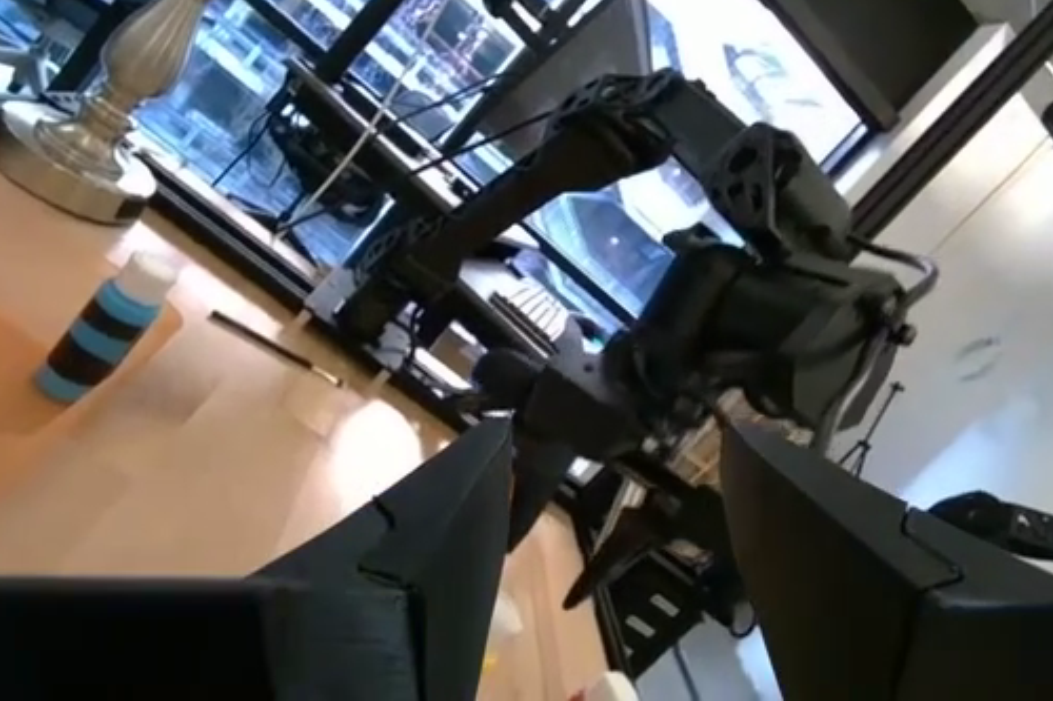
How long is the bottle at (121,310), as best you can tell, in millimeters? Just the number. 105
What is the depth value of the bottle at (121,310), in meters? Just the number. 0.392
